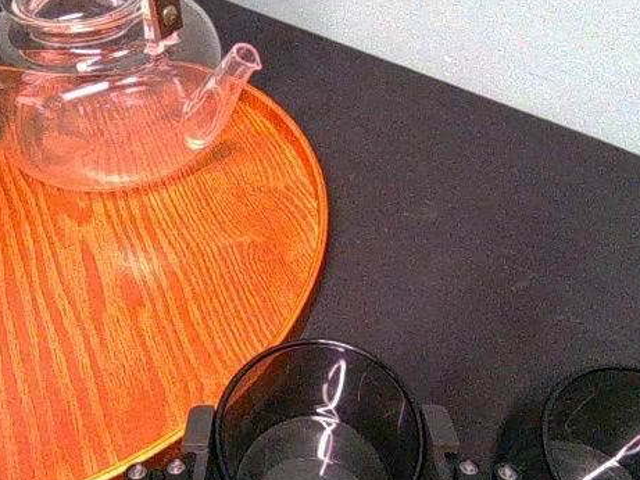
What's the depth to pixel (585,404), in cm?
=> 19.6 cm
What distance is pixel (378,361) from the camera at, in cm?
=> 18.5 cm
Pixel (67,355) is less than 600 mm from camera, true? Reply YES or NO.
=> YES
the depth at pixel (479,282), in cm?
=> 28.1 cm
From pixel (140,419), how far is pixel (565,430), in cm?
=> 16.9 cm
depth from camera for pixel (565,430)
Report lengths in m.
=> 0.212 m
